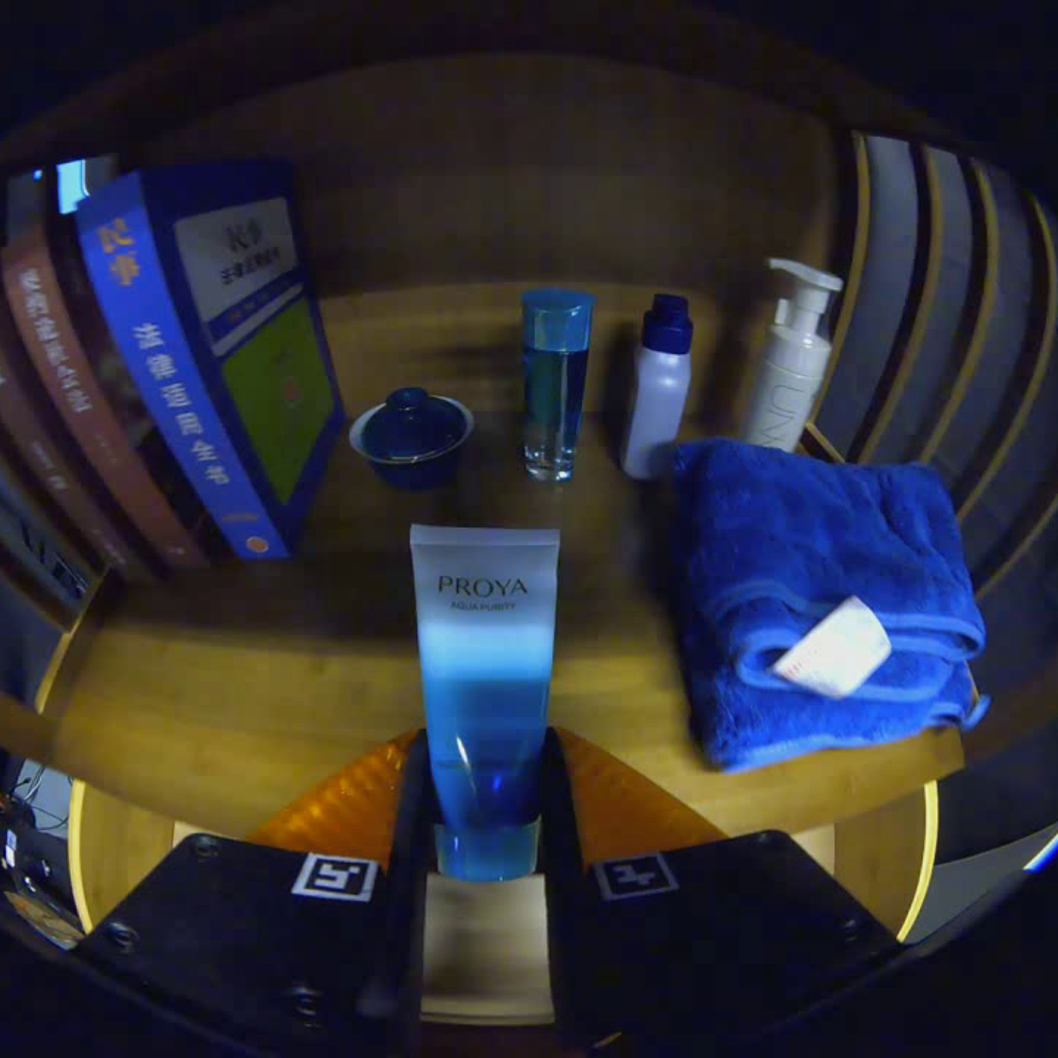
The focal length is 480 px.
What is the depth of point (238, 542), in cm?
22.5
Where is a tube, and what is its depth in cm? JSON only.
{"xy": [485, 661], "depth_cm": 11.5}
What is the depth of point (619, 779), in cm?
10.5
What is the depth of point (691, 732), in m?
0.15
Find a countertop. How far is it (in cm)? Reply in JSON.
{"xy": [231, 691], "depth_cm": 17.6}
